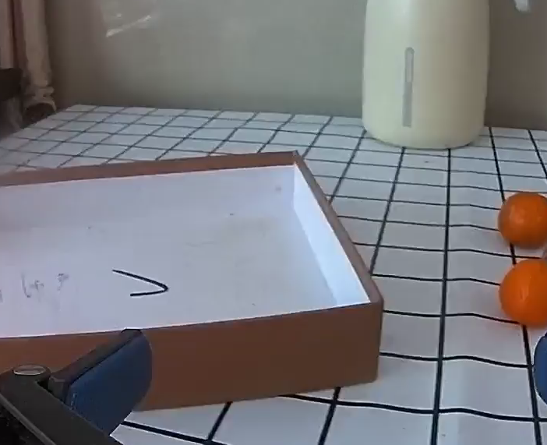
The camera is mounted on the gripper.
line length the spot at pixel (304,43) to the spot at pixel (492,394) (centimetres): 54.9
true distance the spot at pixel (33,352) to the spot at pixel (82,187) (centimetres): 20.8
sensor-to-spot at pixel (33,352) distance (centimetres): 23.6
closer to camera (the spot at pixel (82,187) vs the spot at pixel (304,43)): spot at pixel (82,187)
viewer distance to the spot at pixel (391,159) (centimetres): 55.4
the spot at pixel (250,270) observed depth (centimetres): 37.0
